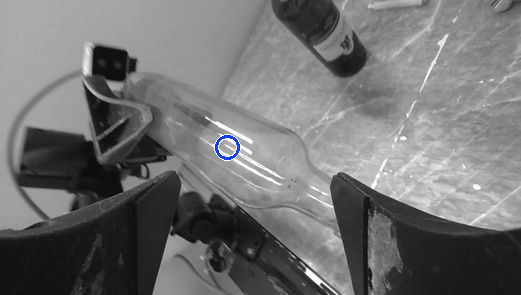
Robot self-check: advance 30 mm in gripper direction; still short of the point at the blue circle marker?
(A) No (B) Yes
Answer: B
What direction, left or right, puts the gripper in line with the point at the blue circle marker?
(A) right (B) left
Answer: B
